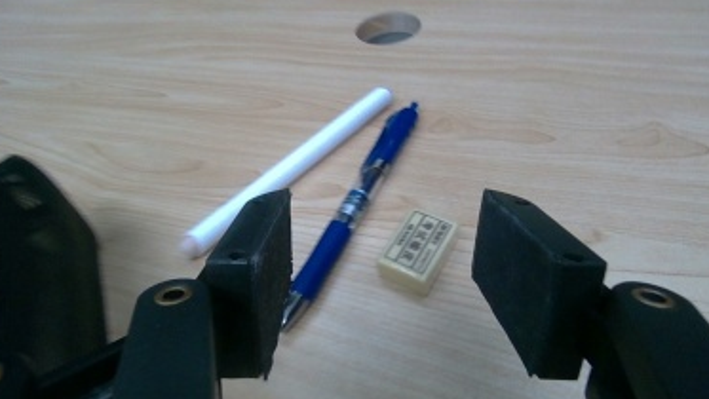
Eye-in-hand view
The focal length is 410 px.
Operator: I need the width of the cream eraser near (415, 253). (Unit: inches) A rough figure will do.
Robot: 1 inch
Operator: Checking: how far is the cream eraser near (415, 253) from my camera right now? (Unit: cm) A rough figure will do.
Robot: 17 centimetres
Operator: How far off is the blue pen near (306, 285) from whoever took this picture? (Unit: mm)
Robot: 171 millimetres
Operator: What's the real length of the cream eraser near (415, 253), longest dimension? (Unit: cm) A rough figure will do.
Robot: 3 centimetres
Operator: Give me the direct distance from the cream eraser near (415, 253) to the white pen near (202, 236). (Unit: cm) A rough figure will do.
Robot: 10 centimetres
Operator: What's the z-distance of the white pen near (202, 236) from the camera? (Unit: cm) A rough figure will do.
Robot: 20 centimetres
